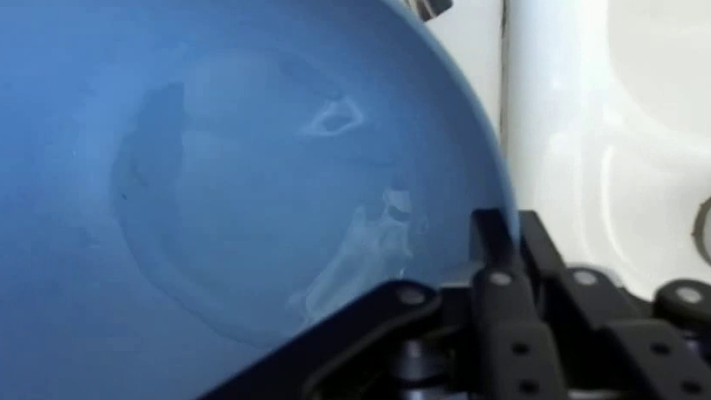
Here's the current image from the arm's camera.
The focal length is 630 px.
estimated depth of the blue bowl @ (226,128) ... 20cm
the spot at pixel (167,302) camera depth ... 22cm
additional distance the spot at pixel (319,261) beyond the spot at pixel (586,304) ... 10cm
